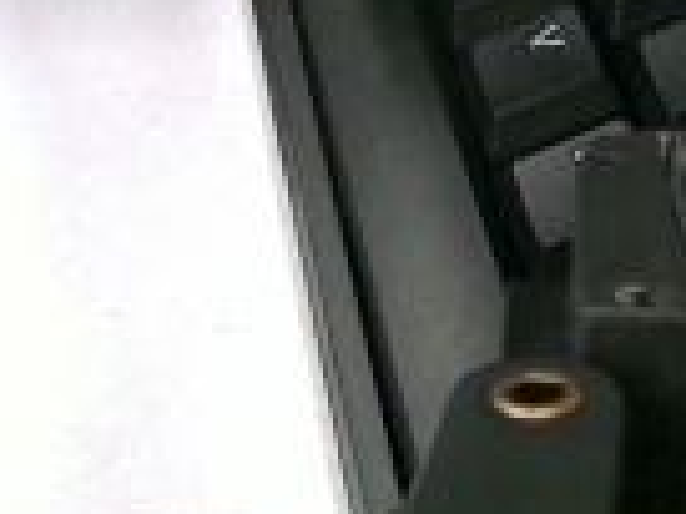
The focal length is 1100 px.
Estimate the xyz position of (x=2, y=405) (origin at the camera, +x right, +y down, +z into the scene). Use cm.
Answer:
(-4.4, 1.9, 16.1)

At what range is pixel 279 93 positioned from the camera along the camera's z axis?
0.152 m

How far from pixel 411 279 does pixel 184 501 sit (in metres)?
0.041

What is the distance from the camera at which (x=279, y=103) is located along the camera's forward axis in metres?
0.152

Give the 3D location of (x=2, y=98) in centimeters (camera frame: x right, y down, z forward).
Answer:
(-5.4, -2.7, 19.1)

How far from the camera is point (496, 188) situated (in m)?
0.131

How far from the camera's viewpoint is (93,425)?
154 millimetres

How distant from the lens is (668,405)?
72 mm

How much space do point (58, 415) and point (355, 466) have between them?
0.187 ft

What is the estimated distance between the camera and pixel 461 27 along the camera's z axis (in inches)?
5.51

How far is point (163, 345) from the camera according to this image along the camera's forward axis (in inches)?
6.12

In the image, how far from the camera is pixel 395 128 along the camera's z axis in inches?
5.43

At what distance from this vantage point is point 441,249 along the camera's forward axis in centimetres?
12.7

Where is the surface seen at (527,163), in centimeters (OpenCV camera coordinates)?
(2.2, -1.1, 12.6)

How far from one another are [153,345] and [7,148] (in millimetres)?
49

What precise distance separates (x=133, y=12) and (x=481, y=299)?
9.6 cm
